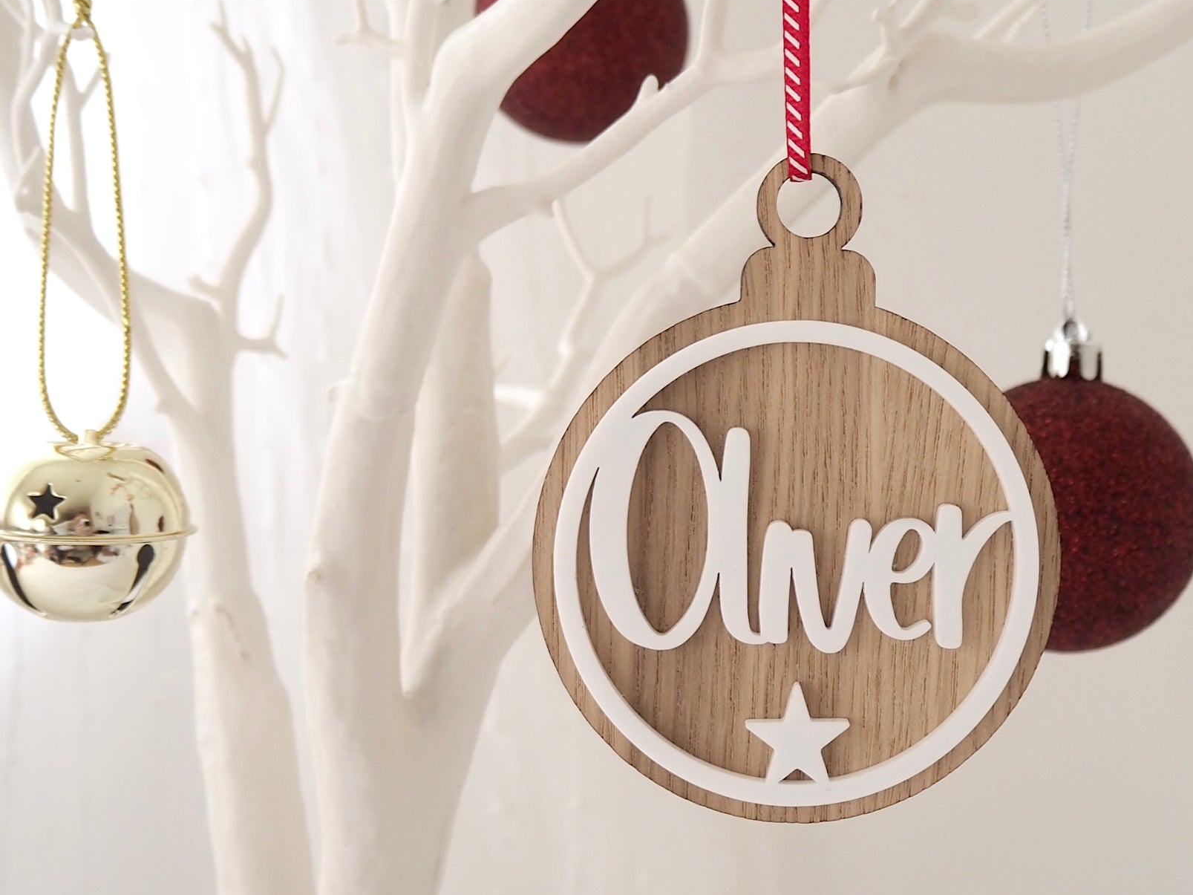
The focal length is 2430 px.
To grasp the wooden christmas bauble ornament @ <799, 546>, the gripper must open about 8 centimeters.
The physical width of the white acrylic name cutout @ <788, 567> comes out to 7 centimeters.
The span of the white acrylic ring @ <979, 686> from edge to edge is 7 centimeters.
